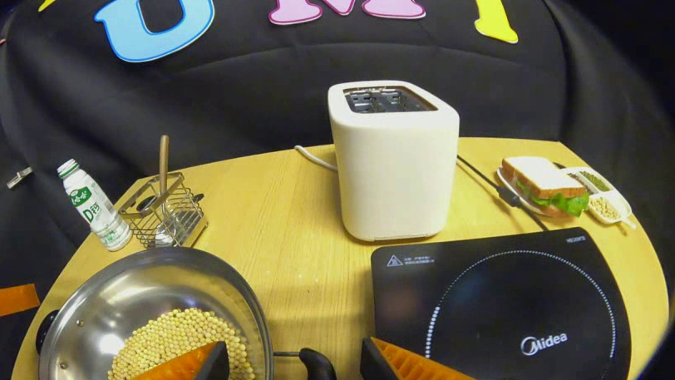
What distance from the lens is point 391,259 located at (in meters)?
0.21

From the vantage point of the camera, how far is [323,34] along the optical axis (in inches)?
18.93

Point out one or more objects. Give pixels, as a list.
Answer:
- small divided dish (602, 198)

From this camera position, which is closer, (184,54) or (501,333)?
(501,333)

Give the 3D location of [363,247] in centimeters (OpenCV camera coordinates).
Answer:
(3.1, 7.2, 29.4)

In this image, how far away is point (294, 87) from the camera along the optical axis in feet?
1.83

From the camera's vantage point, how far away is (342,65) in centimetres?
53.3

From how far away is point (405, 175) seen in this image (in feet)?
0.80

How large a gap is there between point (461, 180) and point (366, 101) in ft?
0.70

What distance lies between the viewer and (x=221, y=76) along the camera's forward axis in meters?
0.51

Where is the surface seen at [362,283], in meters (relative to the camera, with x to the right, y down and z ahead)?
(0.027, 0.104, 0.250)

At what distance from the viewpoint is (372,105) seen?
275mm

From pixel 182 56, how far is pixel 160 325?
1.981ft

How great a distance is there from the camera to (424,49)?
516 mm

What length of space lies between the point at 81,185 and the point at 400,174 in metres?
0.43

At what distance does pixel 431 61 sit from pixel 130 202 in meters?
0.67

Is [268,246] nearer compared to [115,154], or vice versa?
[268,246]

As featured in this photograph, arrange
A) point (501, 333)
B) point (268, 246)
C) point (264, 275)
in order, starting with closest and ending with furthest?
point (501, 333) < point (264, 275) < point (268, 246)
